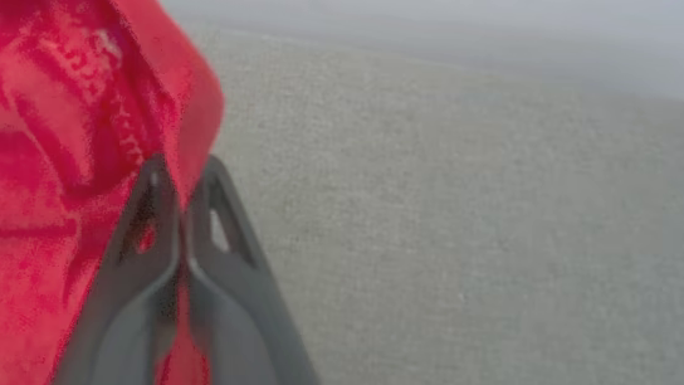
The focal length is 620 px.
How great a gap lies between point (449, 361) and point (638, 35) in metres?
0.366

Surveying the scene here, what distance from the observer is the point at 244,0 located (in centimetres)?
51.3

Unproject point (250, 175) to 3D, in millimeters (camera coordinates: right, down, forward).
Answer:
(-45, -8, 306)

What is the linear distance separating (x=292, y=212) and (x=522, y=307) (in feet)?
0.352

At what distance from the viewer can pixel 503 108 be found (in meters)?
0.369

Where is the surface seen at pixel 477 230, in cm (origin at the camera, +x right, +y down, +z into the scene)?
(6.1, 1.7, 31.8)

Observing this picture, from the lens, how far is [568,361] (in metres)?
0.294

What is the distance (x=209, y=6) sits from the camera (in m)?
0.516

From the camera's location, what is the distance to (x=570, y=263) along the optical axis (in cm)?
32.0

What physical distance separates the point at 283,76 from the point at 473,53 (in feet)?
0.832

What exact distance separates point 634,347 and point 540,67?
0.317 meters

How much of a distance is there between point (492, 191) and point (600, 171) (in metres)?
0.062

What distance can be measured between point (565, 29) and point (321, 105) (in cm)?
27.5

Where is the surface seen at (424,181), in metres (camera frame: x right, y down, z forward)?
(0.039, -0.006, 0.327)

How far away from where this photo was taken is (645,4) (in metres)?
0.508

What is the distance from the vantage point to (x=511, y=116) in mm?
366

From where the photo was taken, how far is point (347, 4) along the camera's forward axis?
51.4 centimetres

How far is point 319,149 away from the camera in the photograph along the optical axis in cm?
32.5
